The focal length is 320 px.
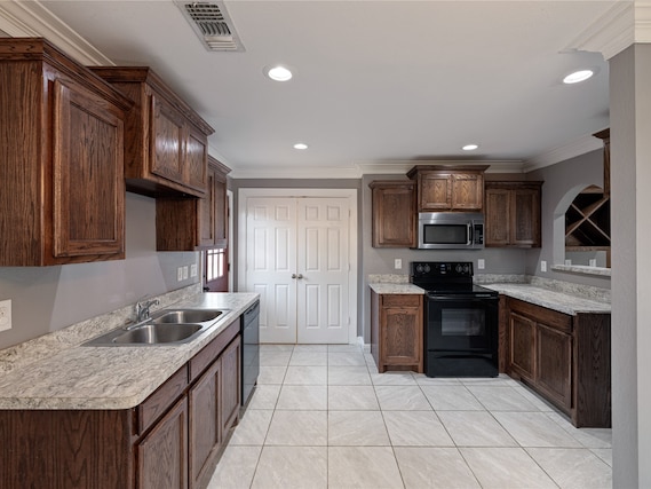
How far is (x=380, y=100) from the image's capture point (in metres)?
2.24

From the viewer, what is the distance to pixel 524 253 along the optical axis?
4.09 metres

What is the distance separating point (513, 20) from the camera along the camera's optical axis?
1435 mm

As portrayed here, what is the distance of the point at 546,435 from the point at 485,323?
1181 millimetres

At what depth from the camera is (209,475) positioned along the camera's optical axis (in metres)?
1.96

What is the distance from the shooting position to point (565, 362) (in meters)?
2.58

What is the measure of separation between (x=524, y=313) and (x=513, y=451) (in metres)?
1.37

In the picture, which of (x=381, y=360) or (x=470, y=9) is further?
(x=381, y=360)

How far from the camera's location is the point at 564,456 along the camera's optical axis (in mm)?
2149

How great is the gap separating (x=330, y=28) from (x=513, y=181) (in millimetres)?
3221

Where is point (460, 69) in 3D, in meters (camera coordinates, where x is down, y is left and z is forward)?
(-1.00, -0.77, 1.84)

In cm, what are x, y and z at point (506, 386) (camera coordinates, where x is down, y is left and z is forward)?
(141, -179, 319)

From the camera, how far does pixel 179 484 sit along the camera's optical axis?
149cm

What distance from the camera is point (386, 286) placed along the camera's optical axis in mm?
3746

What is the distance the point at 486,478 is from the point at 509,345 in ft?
5.88

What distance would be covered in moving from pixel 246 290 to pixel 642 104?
4.11 m

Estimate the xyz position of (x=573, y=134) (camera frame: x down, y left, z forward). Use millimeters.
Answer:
(-1013, -2291, 2960)

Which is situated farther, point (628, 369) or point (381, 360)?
point (381, 360)

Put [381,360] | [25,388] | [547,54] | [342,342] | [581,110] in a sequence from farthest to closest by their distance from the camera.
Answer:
[342,342] → [381,360] → [581,110] → [547,54] → [25,388]

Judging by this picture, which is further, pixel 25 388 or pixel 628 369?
pixel 628 369

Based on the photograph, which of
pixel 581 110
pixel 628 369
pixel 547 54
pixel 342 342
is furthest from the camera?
pixel 342 342

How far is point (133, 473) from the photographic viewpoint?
116 cm

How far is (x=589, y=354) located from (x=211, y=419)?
2.77 m
